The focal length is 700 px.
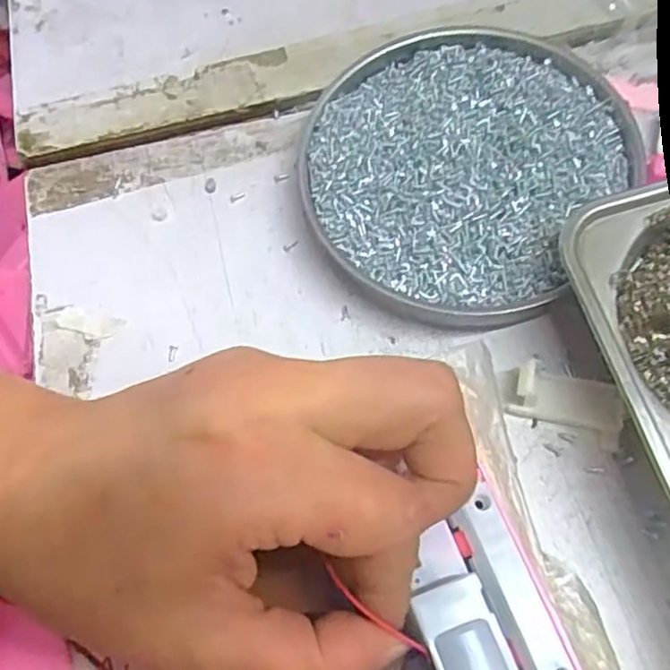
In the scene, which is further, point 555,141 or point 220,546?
point 555,141

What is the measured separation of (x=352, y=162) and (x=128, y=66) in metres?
0.13

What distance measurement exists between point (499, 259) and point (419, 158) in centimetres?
5.8

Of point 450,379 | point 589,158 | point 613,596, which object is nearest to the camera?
point 450,379

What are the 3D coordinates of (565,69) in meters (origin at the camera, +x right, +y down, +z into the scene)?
(0.100, -0.115, 0.303)

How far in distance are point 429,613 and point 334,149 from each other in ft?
0.62

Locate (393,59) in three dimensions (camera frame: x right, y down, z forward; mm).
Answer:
(26, -124, 313)

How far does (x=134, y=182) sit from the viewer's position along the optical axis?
32.3cm

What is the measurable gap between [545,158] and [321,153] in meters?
0.09

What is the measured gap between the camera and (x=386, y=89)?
0.31 meters

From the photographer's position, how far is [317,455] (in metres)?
0.16

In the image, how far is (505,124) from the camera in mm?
294

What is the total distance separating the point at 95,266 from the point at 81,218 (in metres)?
0.03

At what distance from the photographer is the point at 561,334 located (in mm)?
282

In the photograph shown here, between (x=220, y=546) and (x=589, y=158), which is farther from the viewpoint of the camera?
(x=589, y=158)

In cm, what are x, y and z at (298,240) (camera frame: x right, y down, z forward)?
(-1.6, -4.1, 30.5)

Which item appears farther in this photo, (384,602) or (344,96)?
(344,96)

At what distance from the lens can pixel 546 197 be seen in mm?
281

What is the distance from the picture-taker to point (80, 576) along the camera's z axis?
0.527 ft

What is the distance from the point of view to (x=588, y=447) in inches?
10.29

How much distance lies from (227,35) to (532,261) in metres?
0.19

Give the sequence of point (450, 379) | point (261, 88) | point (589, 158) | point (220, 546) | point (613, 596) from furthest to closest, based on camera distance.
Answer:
point (261, 88) > point (589, 158) > point (613, 596) > point (450, 379) > point (220, 546)

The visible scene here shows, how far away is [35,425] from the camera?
18.8 cm
